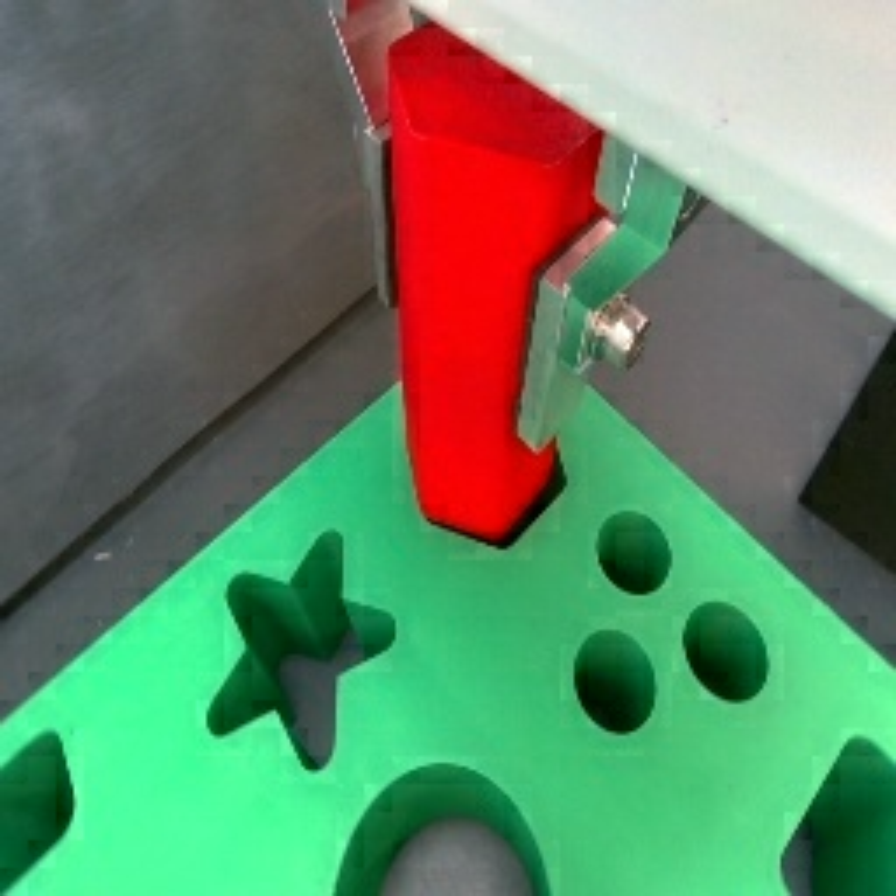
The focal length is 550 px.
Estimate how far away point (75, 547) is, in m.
0.246
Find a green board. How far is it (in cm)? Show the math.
Pixel: (631, 691)
Opposite edges: (96, 644), (866, 644)
Apparent size = 866 - 96 = 770 px
Real size: about 22.3 cm
Distance from the camera = focal length * real size / apparent size = 550 * 22.3 / 770 = 15.9 cm
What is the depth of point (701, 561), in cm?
16.3
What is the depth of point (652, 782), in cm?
13.6
